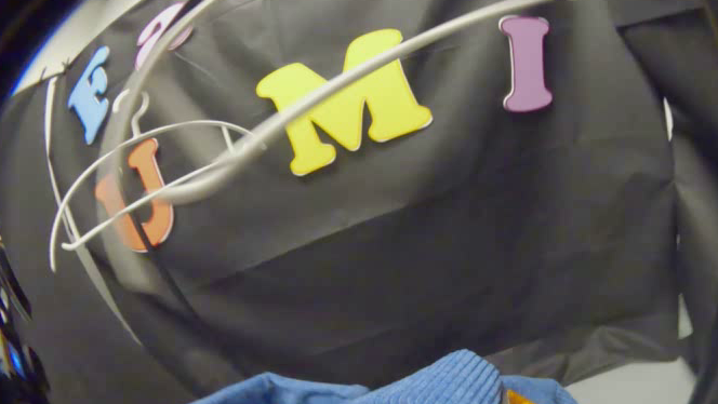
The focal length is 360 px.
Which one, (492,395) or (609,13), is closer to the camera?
(492,395)

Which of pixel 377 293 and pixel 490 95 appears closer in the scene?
pixel 490 95

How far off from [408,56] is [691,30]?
62.3 centimetres

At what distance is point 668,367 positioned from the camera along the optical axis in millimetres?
637

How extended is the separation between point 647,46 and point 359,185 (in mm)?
791

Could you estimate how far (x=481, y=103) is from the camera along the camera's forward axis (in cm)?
73.4

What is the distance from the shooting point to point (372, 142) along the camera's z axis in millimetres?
794

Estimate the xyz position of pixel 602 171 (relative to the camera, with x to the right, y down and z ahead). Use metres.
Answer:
(0.591, -0.113, 0.702)

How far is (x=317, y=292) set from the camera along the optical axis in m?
0.895

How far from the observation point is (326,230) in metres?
0.859

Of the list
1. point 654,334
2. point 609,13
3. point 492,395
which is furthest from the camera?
point 654,334

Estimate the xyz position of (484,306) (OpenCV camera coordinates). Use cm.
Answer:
(34.2, 32.9, 86.6)

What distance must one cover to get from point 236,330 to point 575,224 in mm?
965

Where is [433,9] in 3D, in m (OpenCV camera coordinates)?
(0.115, -0.523, 0.691)

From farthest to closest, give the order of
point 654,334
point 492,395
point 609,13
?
point 654,334
point 609,13
point 492,395

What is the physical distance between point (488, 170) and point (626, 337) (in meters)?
0.775

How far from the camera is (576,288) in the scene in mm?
805

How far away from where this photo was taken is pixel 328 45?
751 mm

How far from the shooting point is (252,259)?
84.6cm

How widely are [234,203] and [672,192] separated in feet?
3.647

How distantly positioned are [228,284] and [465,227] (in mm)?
627

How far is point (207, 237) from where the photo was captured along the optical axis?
0.793m
